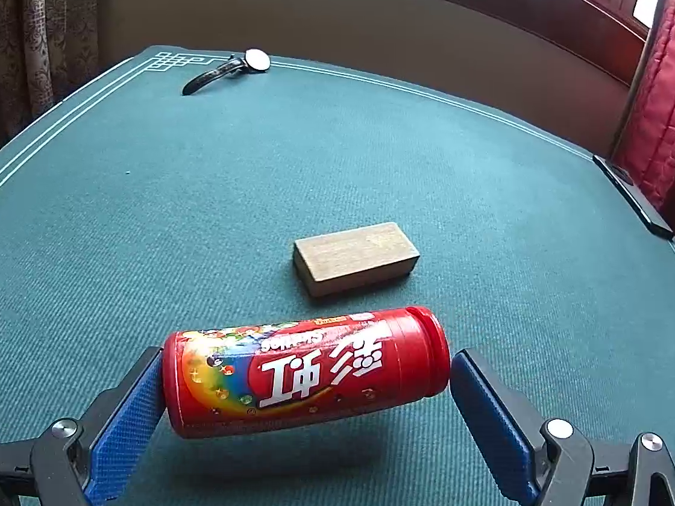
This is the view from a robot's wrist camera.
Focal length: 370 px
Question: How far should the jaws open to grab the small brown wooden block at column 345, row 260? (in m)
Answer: 0.03

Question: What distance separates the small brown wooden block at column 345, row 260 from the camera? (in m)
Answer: 0.18

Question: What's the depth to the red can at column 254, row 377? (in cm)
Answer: 10

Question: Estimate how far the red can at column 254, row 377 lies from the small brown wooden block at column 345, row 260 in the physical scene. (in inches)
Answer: 4

